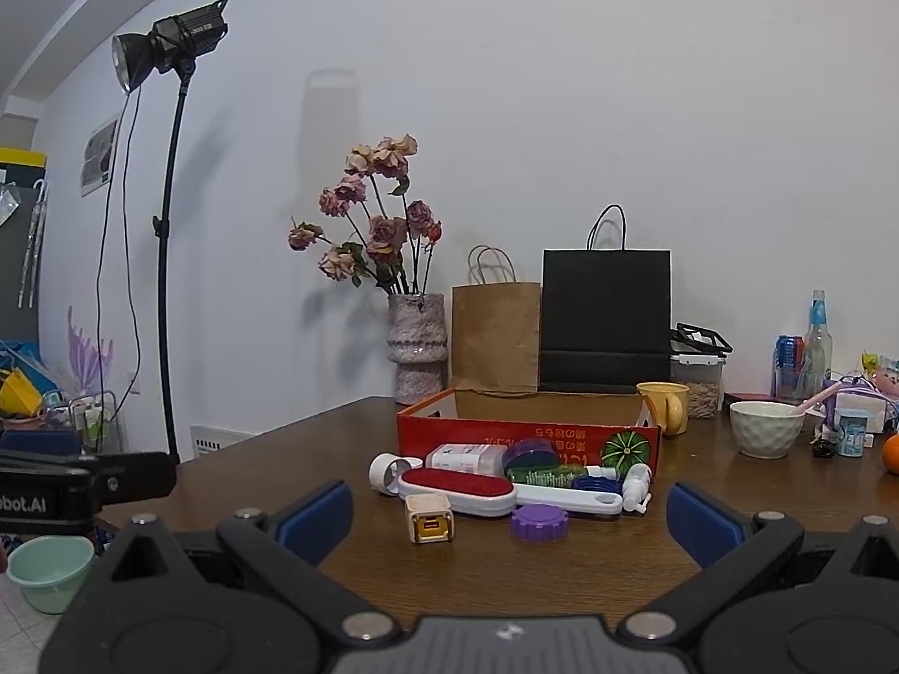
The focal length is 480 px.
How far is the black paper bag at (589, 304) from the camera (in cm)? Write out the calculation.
True size ≈ 25.0 cm
Opposite edges: (541, 304), (670, 304)
Size in the image = 670 − 541 = 129 px
Depth = focal length × true size / size in the image = 480 × 25.0 / 129 = 93.0 cm
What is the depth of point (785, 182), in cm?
88.0
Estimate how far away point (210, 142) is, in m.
1.238
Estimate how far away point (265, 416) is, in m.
1.282
